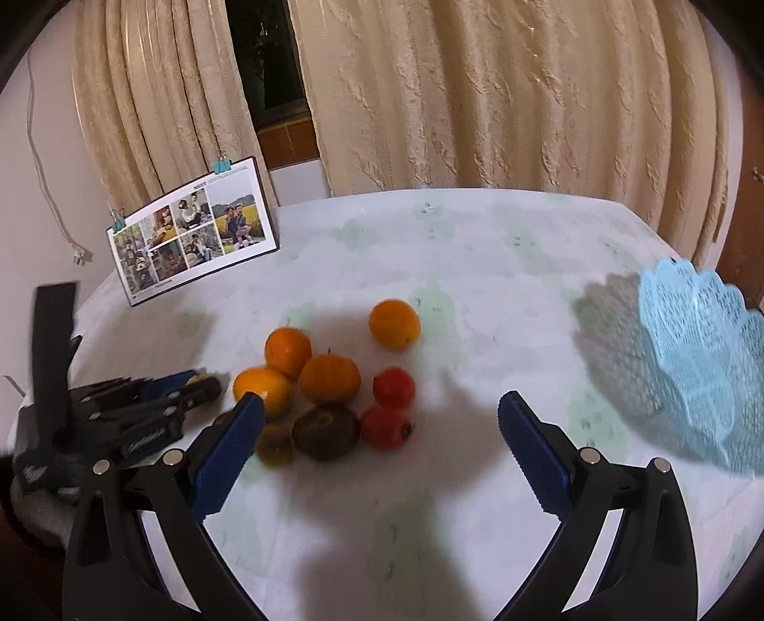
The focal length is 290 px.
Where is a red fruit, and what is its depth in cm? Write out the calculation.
Pixel: (394, 389)
Edge pixels: (373, 387), (415, 387)
Apparent span = 415 - 373 = 42 px
Actual span ≈ 2.6 cm
Depth = focal length * actual span / apparent span = 290 * 2.6 / 42 = 18.0 cm
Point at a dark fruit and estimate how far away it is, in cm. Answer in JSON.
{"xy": [327, 432], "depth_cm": 15.8}
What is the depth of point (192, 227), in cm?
35.5
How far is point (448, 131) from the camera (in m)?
0.573
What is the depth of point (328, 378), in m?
0.177
